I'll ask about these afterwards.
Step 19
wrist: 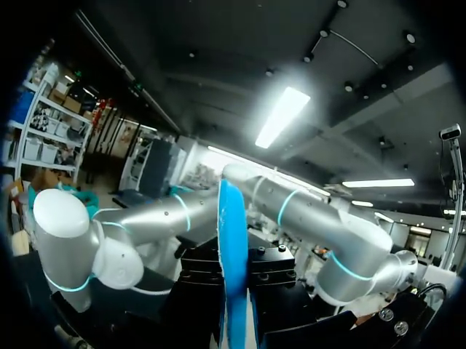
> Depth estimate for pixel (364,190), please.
Somewhere near 14.6 feet.
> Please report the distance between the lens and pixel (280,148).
Roughly 17.6 feet from the viewpoint.
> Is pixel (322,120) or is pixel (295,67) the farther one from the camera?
Pixel (322,120), it's more distant.
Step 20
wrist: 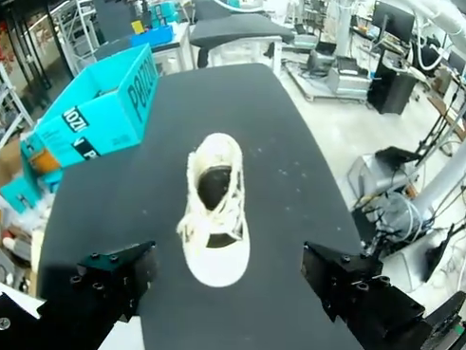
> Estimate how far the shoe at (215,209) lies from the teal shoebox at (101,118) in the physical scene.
Straight line: 1.1 feet.
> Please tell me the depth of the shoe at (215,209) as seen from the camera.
Estimated at 0.8 feet.
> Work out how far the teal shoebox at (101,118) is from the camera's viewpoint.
Looks like 1.2 feet.
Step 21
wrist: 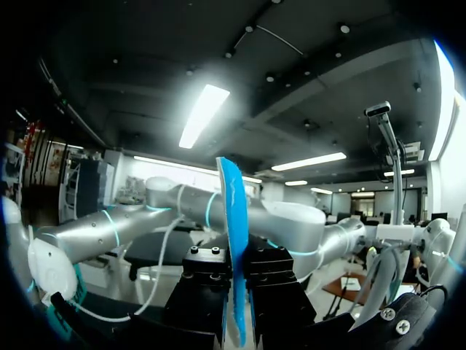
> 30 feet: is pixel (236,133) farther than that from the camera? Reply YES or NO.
NO
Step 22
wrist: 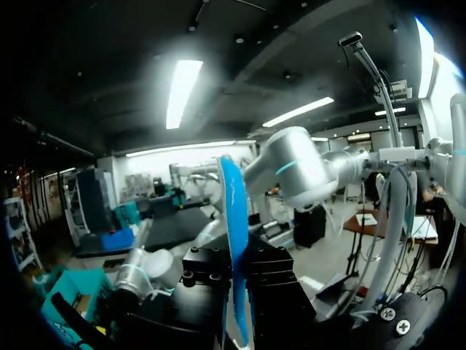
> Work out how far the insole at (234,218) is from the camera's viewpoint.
It's roughly 0.3 feet from the lens.
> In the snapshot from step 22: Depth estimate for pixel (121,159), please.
About 16.6 feet.
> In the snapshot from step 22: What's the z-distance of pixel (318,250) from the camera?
Its depth is about 5.8 feet.
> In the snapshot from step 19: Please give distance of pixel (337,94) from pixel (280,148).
About 11.3 feet.
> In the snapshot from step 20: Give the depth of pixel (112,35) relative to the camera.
Maybe 3.8 feet.
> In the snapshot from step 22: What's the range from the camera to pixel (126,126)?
Depth: 12.9 feet.
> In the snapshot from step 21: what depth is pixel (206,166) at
The camera is 21.3 feet from pixel (206,166).
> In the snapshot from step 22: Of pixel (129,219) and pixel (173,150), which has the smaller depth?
Pixel (129,219).
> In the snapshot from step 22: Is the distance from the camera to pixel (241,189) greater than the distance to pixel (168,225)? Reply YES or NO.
NO
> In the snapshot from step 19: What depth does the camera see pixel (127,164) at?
The depth is 11.7 feet.
